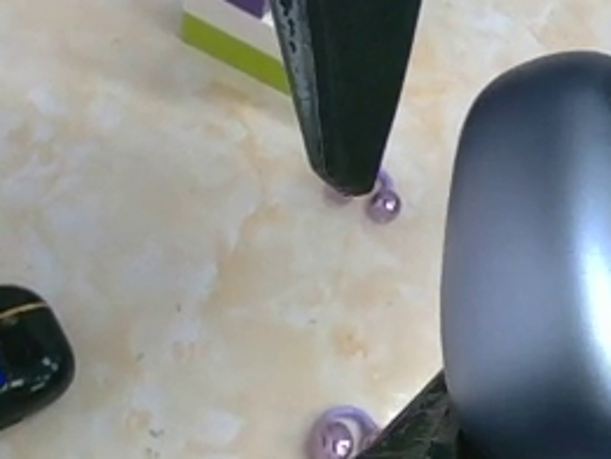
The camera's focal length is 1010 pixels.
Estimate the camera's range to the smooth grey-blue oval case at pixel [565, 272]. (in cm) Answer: 10.9 cm
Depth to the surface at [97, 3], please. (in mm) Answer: 443 mm
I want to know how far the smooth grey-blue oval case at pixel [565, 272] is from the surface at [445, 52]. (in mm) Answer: 358 mm
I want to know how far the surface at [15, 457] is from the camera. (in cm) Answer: 35.8 cm
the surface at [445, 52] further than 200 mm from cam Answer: yes
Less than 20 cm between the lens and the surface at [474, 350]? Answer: yes
